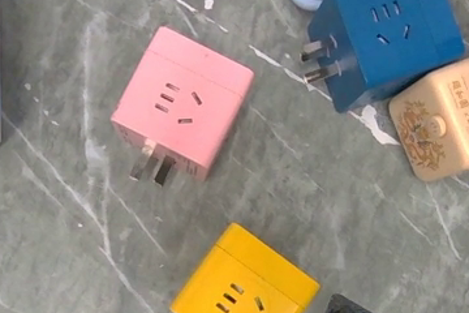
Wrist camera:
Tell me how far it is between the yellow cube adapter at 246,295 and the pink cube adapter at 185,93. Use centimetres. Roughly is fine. 11 centimetres.
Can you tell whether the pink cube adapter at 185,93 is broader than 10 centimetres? No.
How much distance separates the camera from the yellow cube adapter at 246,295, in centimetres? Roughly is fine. 30 centimetres.
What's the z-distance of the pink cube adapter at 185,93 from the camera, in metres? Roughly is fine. 0.30 metres.
